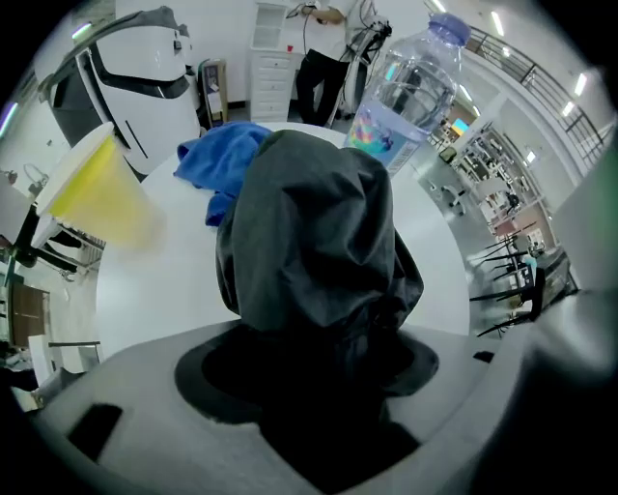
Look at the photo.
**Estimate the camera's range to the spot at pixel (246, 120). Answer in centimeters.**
118.4 centimeters from the camera.

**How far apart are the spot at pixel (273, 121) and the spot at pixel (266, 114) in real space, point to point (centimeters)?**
The distance is about 11.5 centimeters.

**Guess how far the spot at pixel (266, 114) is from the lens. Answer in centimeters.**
Maybe 112.9 centimeters.

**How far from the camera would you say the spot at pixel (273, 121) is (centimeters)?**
Depth: 122.7 centimeters.

